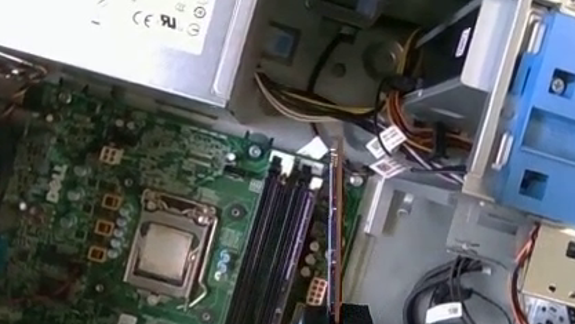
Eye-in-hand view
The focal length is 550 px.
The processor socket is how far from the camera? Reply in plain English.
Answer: Looks like 36.8cm.
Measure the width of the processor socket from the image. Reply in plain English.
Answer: 4.9cm
